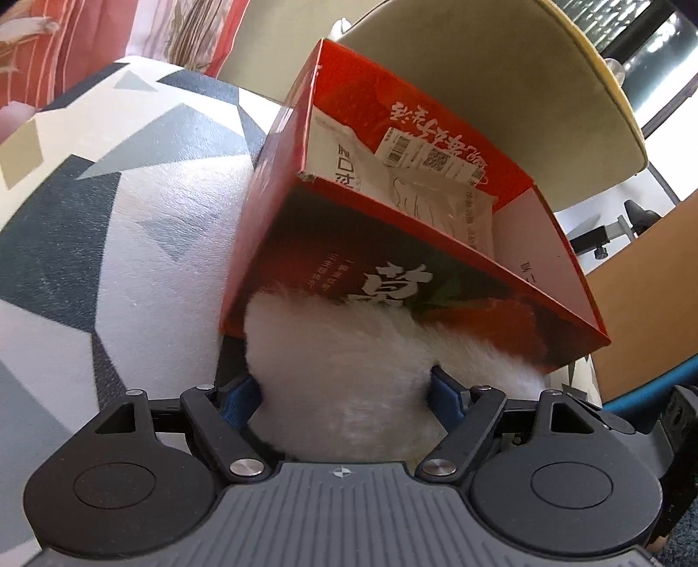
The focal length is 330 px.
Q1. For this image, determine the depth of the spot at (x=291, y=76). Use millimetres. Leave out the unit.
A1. 1320

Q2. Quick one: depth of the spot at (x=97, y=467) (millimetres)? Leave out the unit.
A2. 48

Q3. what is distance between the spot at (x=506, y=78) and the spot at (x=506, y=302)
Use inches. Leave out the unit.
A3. 11.3

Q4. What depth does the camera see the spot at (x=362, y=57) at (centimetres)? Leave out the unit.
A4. 24.1

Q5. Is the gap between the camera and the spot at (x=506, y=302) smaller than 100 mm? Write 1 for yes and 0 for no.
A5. 0

